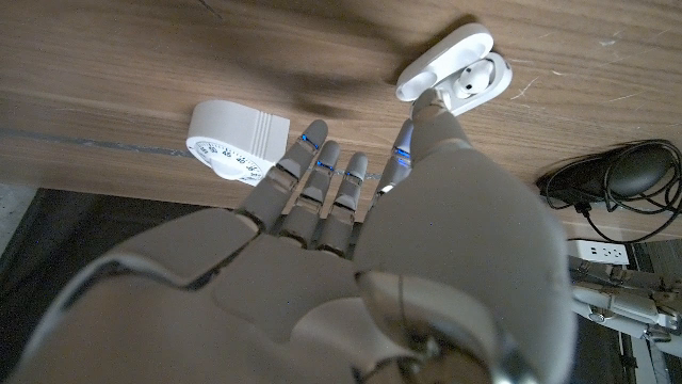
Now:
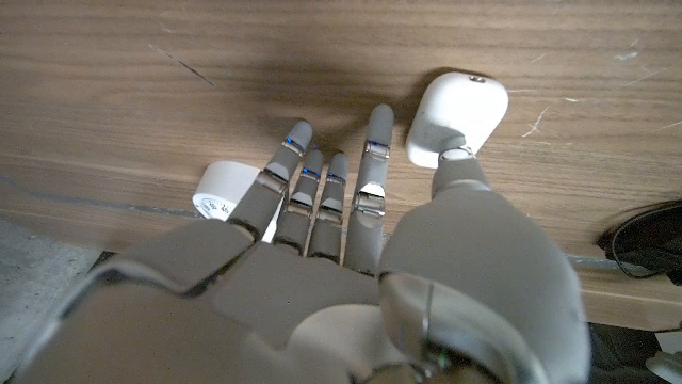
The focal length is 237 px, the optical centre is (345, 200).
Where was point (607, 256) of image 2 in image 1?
[541, 193]
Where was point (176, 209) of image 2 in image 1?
[148, 146]
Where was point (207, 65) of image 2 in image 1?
out of view
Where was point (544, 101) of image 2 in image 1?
[536, 72]
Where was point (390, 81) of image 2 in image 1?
[414, 39]
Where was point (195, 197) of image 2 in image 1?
[189, 140]
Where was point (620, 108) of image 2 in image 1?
[588, 83]
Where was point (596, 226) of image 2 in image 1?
[539, 171]
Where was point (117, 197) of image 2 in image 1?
[70, 131]
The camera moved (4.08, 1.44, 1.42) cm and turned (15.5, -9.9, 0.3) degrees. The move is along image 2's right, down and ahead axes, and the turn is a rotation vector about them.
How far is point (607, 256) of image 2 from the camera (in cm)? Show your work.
In image 1: (541, 193)
Lens distortion: small
With the camera's turn undone = (541, 193) rotated by (-15.5, 9.9, -0.3) degrees = (631, 262)
Disparity in x = 631 − 607 = 24 px
Pixels from centre = 631 − 345 = 286 px
Depth = (focal length × move right − pixels from centre × move ahead) / disparity = (237 × 4.08 − 286 × 1.42) / 24 = (966.96 − 406.12) / 24 = 560.84 / 24 = 23.4 cm
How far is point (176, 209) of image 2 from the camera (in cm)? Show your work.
In image 1: (148, 146)
Lens distortion: small
With the camera's turn undone = (148, 146) rotated by (-15.5, 9.9, -0.3) degrees = (212, 214)
Disparity in x = 212 − 176 = 36 px
Pixels from centre = 212 − 345 = -133 px
Depth = (focal length × move right − pixels from centre × move ahead) / disparity = (237 × 4.08 − (-133) × 1.42) / 36 = (966.96 − (-188.86)) / 36 = 1155.82 / 36 = 32.1 cm
